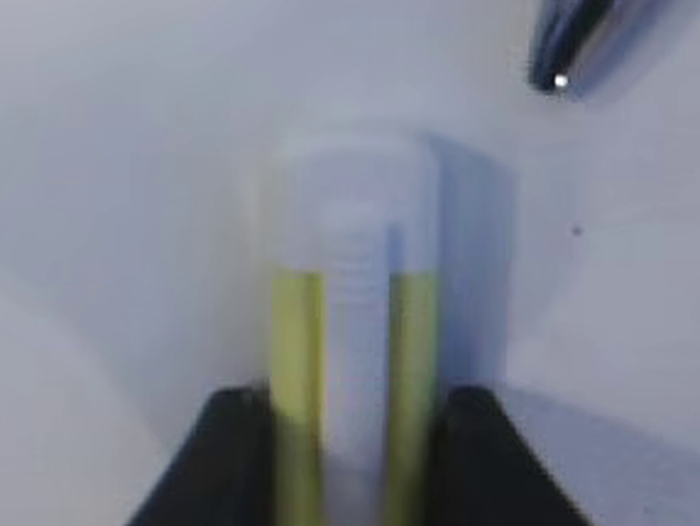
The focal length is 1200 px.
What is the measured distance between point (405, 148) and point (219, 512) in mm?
36

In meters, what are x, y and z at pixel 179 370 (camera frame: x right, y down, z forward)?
(-0.017, 0.010, 0.118)

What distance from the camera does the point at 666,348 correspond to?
0.114 metres

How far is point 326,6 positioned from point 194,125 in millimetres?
17

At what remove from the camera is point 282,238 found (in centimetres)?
10.9

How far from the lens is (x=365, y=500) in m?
0.111

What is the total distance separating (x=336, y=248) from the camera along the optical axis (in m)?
0.107

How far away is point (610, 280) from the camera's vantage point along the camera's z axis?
4.43 inches

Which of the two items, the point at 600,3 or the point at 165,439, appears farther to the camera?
the point at 165,439

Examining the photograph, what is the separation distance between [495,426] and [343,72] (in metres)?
0.035

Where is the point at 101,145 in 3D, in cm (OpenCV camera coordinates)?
(-2.3, -1.1, 11.3)

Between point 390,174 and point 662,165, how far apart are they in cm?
2.5

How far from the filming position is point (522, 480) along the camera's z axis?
98 mm

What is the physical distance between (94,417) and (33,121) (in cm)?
3.0

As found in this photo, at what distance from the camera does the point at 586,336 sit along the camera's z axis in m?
0.114

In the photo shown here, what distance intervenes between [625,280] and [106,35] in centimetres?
5.3

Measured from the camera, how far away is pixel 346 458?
0.360 feet

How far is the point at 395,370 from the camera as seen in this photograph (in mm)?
110

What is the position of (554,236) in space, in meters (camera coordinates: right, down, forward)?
(0.019, -0.003, 0.112)
